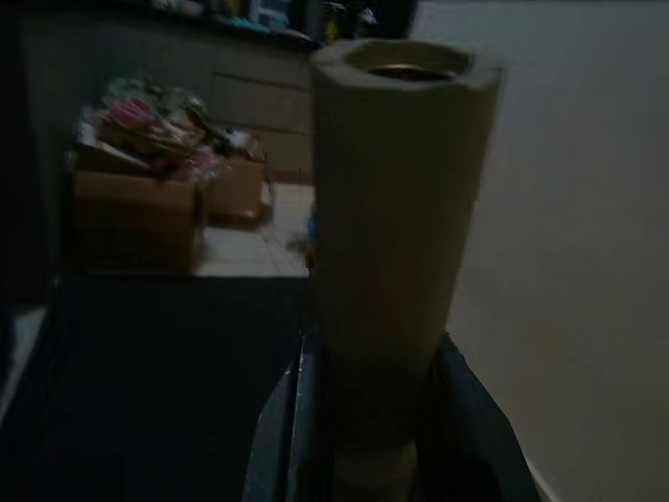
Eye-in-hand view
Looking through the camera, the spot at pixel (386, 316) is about 7 cm away.
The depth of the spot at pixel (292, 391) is 7 cm.
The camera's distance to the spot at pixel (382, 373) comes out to 7 cm.
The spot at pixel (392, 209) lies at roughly 6 cm from the camera.
